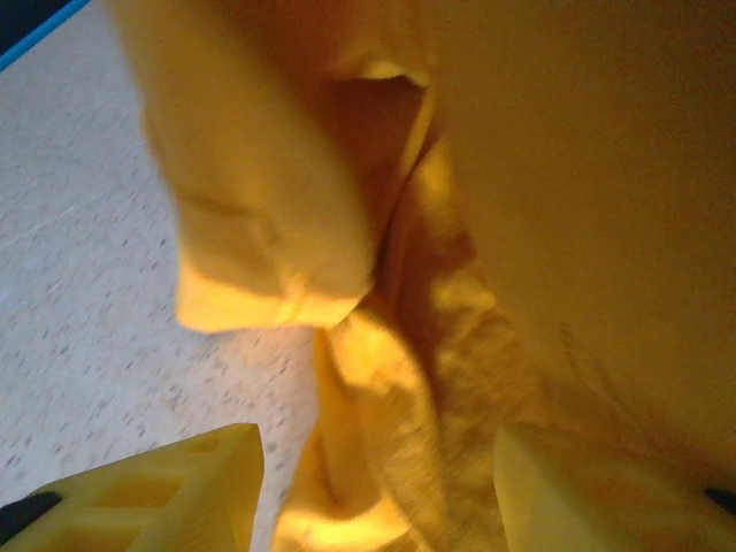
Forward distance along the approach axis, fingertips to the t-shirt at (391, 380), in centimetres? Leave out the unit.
6.3
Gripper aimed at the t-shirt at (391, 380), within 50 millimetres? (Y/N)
Y.
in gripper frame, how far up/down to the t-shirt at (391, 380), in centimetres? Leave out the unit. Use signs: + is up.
-3.3
